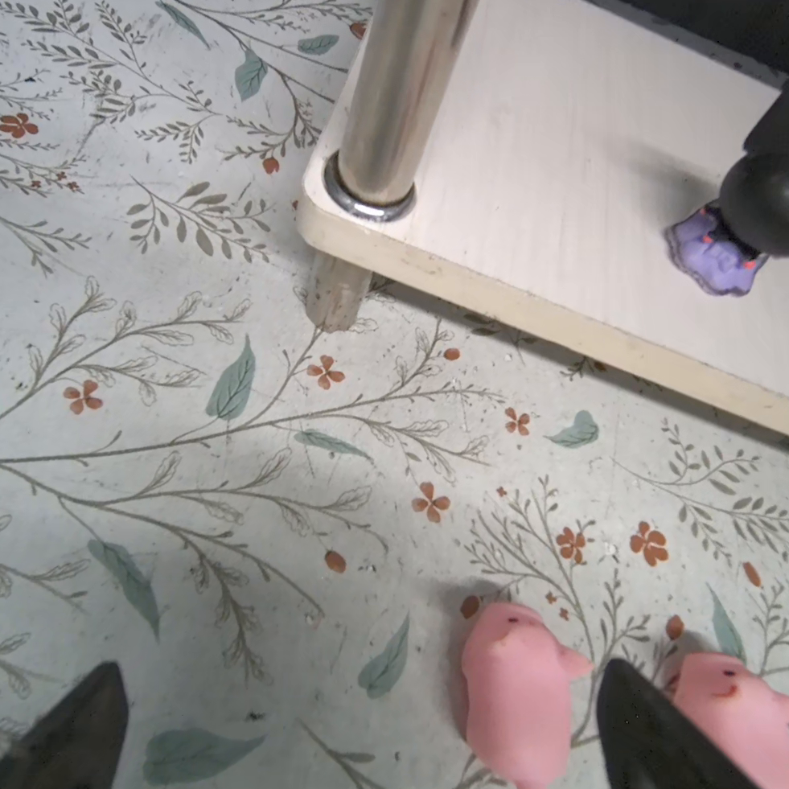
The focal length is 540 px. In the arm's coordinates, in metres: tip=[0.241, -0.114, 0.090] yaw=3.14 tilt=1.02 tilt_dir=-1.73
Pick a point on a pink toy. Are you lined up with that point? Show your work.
Pink toy: at (518, 666)
Spot straight below the gripper: (288, 710)
Offset right in the image ≈ 0.063 m
Offset up in the image ≈ 0.009 m
Image right, in the arm's axes = (cos(yaw), sin(yaw)) = (cos(3.14), sin(3.14)) = (-1.000, 0.002)
Image up, in the arm's axes = (-sin(yaw), cos(yaw)) = (-0.002, -1.000)
Move = offset right · image right + offset up · image up = 0.063 · (-1.000, 0.002) + 0.009 · (-0.002, -1.000) = (-0.063, -0.009) m
Target = tip + move = (0.241, -0.114) + (-0.063, -0.009) = (0.178, -0.123) m
Length of the move = √((-0.063)² + (-0.009)²) = 0.064 m
Lined up (within 0.02 m)? 0.064 ≥ 0.02, so no
